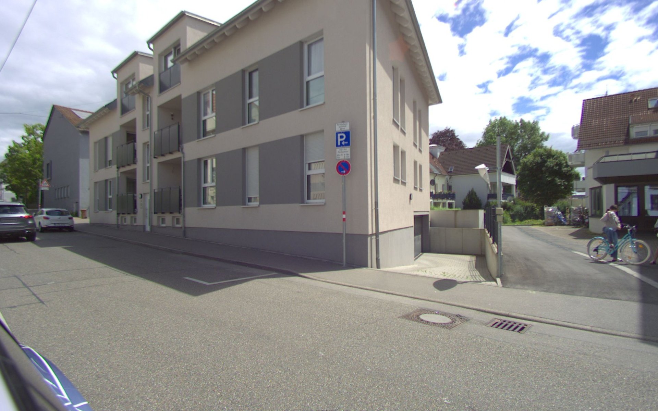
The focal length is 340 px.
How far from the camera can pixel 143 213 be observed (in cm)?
1918

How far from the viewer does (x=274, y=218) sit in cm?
1146

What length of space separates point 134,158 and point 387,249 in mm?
16484

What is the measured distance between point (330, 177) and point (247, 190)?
4302 mm

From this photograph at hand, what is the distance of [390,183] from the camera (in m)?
11.2

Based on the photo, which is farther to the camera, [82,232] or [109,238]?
[82,232]

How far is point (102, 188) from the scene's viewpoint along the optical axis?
24.0 meters

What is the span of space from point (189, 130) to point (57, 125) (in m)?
39.4

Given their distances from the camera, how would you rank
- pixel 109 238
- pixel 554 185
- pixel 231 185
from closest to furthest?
1. pixel 231 185
2. pixel 109 238
3. pixel 554 185

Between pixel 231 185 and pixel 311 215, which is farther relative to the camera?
pixel 231 185

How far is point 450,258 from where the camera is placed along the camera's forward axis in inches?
704

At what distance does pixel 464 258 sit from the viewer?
17.6 m

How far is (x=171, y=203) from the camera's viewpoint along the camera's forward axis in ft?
53.8

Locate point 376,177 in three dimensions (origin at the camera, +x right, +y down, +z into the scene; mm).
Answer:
(1434, -711, 9259)

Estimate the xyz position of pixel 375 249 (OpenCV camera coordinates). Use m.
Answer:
(1.43, 1.21, 9.43)

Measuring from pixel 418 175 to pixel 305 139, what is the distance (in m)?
8.08

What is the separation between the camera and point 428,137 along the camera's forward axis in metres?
20.8

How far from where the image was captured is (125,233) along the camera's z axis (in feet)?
61.7

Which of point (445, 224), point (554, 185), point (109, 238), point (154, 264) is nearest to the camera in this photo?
point (154, 264)

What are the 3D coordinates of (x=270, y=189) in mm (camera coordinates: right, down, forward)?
(-1802, -494, 11643)

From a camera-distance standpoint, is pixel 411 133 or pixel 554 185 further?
pixel 554 185

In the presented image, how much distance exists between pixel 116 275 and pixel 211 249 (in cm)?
444

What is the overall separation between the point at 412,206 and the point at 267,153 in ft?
22.5
